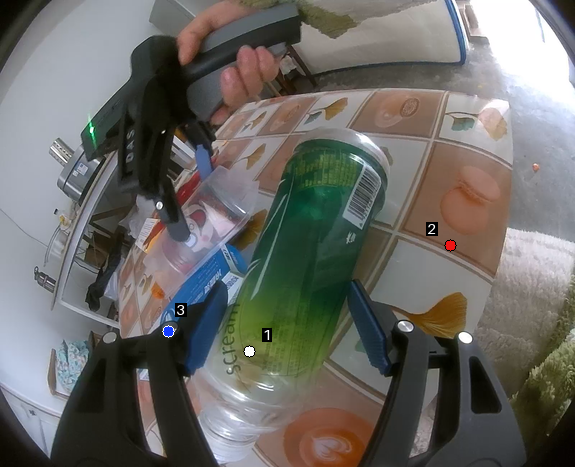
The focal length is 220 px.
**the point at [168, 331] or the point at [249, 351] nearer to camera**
point at [168, 331]

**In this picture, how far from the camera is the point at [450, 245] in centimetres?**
11.5

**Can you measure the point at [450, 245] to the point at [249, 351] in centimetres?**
13.2

